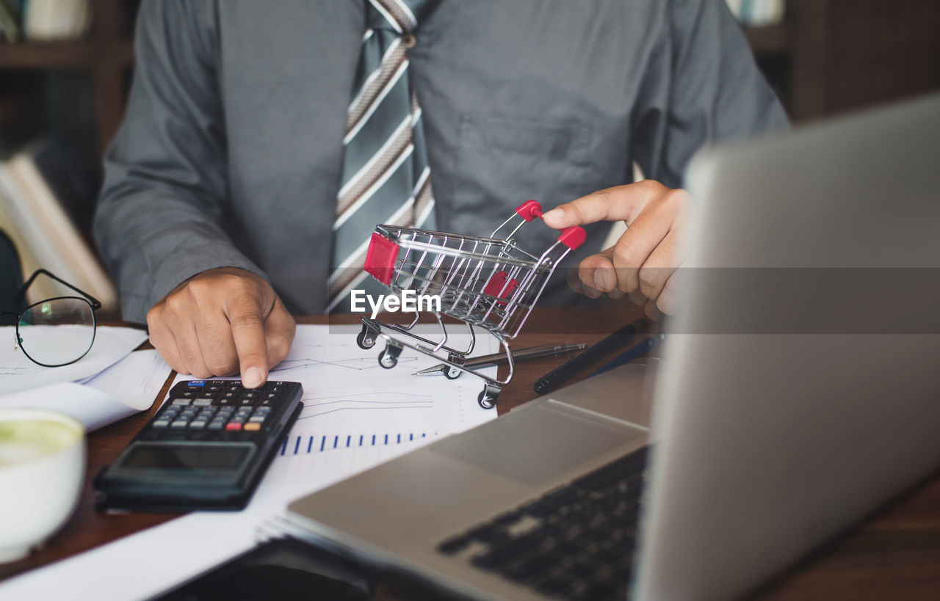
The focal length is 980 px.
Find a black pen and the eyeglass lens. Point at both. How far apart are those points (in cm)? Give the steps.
Black pen: pixel (587, 358), depth ~ 66.3 cm
Eyeglass lens: pixel (57, 331), depth ~ 68.9 cm
Gap in the image plane ~ 37.1 cm
Depth gap = 68.9 - 66.3 = 2.6 cm
Total distance = sqrt(gap in the image plane**2 + depth gap**2) = sqrt(37.1**2 + 2.6**2) = 37.2 cm
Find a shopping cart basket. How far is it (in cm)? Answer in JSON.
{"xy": [462, 288], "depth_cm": 62.4}
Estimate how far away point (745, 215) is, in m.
0.361
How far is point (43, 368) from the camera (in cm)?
66.2
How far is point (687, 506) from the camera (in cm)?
39.2
